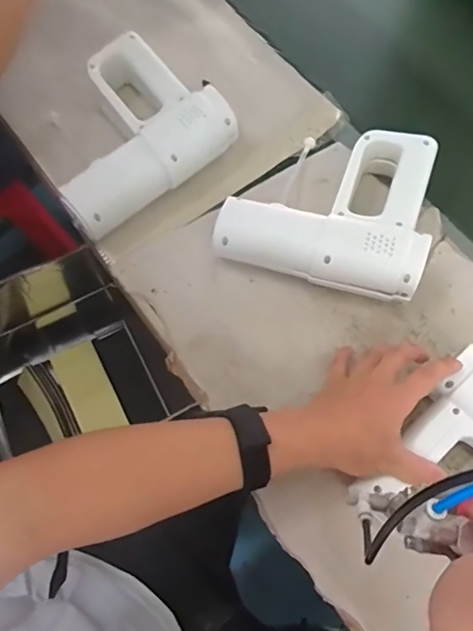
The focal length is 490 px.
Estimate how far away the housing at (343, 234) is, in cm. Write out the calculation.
Edge pixels: (212, 234), (431, 236)
Physical size ≈ 23.6 cm
Apparent size = √((431 − 212)² + (236 − 234)²) = 219 px
Depth = focal length × physical size / apparent size = 490 × 23.6 / 219 = 52.8 cm
